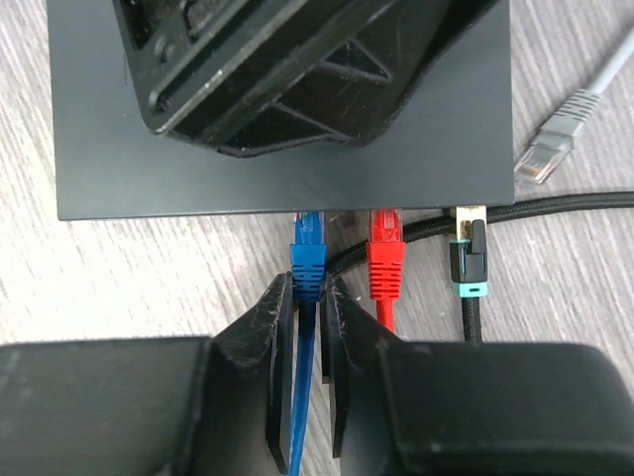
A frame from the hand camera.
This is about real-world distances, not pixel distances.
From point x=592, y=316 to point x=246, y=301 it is fifteen centimetres.
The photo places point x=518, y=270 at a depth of sixteen centimetres.
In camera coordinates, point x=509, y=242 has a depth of sixteen centimetres.
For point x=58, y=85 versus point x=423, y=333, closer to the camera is point x=58, y=85.
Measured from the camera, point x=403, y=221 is sixteen centimetres away.
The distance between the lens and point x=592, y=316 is sixteen centimetres.
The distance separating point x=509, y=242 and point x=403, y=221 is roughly five centimetres.
